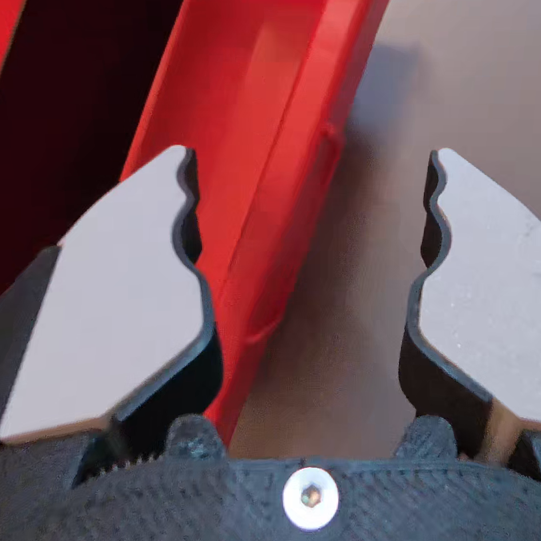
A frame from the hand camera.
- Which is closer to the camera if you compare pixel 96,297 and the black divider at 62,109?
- pixel 96,297
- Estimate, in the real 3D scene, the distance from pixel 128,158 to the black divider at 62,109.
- approx. 5.6 centimetres
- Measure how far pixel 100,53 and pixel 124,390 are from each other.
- approx. 15.9 centimetres
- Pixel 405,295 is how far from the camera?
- approx. 19.3 centimetres
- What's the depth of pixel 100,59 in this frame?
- approx. 18.2 centimetres
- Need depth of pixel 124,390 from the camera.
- approx. 7.1 centimetres
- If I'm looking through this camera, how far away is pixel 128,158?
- approx. 23.3 centimetres
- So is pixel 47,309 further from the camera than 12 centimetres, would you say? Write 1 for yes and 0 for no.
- 0
